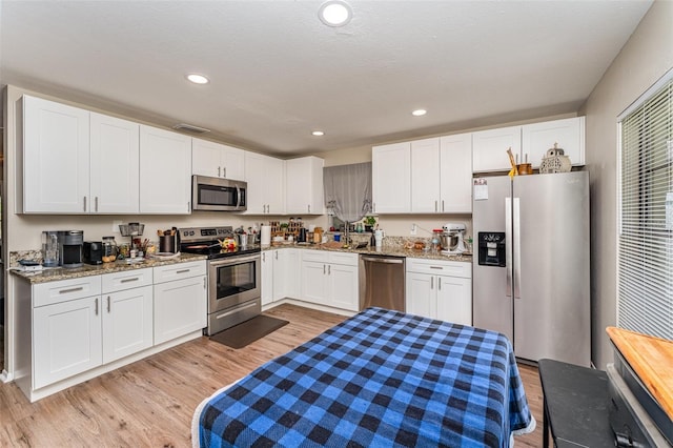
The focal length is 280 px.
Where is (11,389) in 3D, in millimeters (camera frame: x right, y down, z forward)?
(-2542, 1294, 2197)

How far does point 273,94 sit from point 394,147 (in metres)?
1.78

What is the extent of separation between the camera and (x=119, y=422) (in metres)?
1.86

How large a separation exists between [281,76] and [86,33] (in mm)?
1194

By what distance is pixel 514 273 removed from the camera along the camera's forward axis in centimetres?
263

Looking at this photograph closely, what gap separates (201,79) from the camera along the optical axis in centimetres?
227

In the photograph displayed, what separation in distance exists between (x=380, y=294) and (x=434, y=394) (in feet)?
8.31

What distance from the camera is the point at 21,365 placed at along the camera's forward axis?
86.3 inches

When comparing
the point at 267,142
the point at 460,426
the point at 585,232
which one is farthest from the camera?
the point at 267,142

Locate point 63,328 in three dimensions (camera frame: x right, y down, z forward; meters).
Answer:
(-2.10, 0.80, 2.16)

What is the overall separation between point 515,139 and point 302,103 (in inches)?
89.2

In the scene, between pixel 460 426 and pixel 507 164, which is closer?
pixel 460 426

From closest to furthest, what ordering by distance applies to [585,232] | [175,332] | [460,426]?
[460,426] → [585,232] → [175,332]

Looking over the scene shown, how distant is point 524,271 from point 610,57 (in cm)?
173

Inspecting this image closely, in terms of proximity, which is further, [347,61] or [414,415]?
[347,61]

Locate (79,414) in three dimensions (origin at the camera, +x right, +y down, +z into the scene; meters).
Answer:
(-1.77, 1.31, 1.93)

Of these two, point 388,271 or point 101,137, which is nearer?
point 101,137

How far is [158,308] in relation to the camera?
276cm

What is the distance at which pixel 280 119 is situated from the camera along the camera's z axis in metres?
3.20

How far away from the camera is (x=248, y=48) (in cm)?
187

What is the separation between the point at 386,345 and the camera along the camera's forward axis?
1386 mm

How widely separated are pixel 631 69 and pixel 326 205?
3.61 meters

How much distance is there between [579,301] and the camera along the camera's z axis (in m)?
2.42
